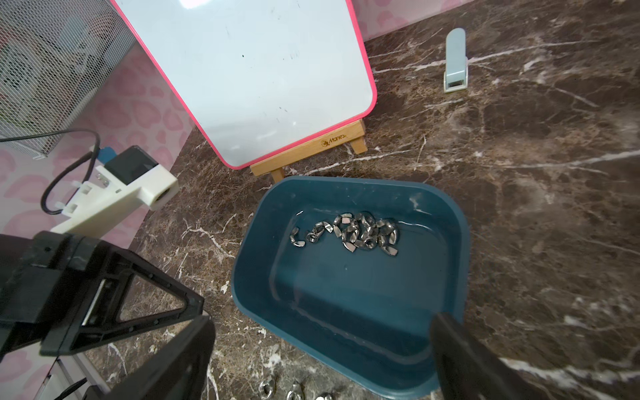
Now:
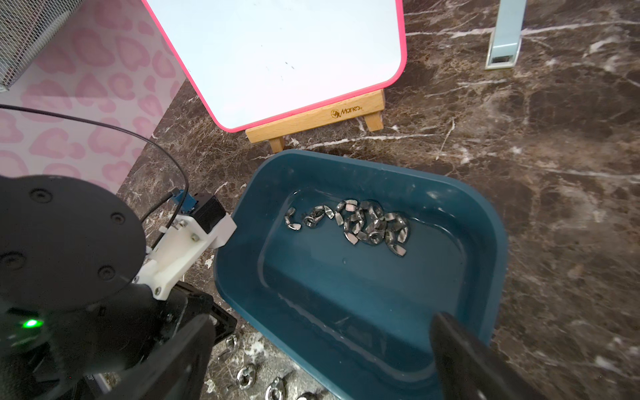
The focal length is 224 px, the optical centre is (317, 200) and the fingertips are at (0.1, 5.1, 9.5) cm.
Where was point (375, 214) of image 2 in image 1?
[367, 222]
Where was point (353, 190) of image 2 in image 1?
[347, 205]
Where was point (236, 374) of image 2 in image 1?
[257, 387]
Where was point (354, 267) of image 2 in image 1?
[355, 272]
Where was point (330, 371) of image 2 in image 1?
[346, 362]
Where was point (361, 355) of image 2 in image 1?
[368, 348]
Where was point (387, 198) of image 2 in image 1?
[376, 208]
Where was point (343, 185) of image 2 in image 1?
[338, 201]
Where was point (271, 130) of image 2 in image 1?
[271, 163]
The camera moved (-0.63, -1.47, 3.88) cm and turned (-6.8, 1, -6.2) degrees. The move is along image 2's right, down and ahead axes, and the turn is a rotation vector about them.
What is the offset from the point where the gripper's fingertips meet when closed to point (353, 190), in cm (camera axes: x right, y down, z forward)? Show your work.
Match in image 1: (347, 205)
Lens distortion: small
Corrected for the turn = (347, 205) rotated by (6.8, -1, 6.2) degrees = (344, 181)
Shift in x = 344 - 353 = -9 px, too small to triangulate
Depth by eye ≈ 25.8 cm
Right of the camera = (x - centre x) × depth / focal length = (353 - 317) × 25.8 / 224 = 4.1 cm
Down from the camera = (y - centre y) × depth / focal length = (190 - 200) × 25.8 / 224 = -1.2 cm
From the fingertips = (right, down, depth) - fingertips = (4.1, -1.2, 25.8) - (0.1, 5.1, 9.5) = (4.0, -6.3, 16.3) cm
Between the fingers? no
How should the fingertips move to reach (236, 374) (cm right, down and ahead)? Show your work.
Match in image 1: (257, 387)
Lens distortion: small
Corrected for the turn = (257, 387) rotated by (6.8, -1, 6.2) degrees = (241, 340)
Shift in y = 340 - 374 = -34 px
Pixels from centre = 340 - 200 = 140 px
Depth = (focal length × move down - pixels from centre × move ahead) / shift = (224 × (-1.47) - 140 × 3.88) / (-34) = (-329.28 - 543.2) / (-34) = -872.48 / (-34) = 25.7 cm
Right of the camera ≈ -9.3 cm
Down from the camera ≈ 18.6 cm
From the fingertips = (right, down, depth) - fingertips = (-9.3, 18.6, 25.7) - (0.1, 5.1, 9.5) = (-9.4, 13.5, 16.2) cm
Between the fingers? no
